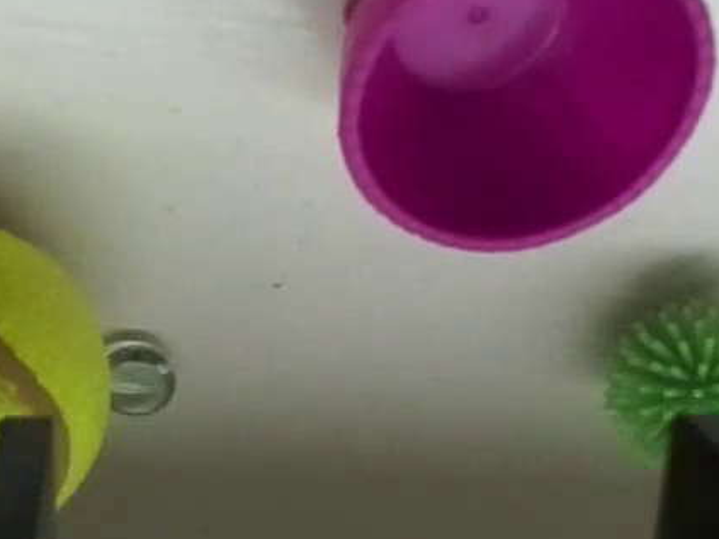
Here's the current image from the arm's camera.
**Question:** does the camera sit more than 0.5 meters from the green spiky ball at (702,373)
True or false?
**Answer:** false

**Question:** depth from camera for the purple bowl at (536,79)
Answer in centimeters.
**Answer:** ~23.8 centimeters

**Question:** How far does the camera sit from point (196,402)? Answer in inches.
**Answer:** ~11.2 inches

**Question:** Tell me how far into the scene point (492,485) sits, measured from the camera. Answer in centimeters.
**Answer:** ~32.1 centimeters

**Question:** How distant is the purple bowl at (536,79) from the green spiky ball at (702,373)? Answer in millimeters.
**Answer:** ~75 millimeters

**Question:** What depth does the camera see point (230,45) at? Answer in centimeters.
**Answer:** ~23.0 centimeters

